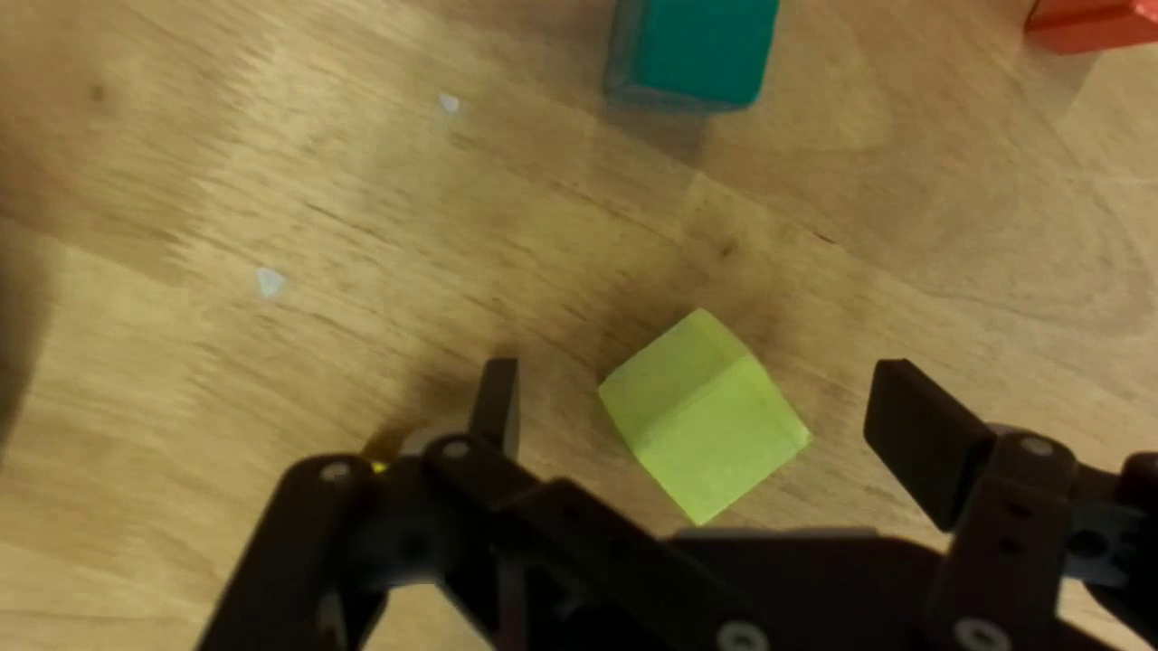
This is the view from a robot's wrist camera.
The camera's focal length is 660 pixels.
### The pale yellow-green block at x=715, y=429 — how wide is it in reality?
Best guess: 34 millimeters.

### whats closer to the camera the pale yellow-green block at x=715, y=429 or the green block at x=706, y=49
the green block

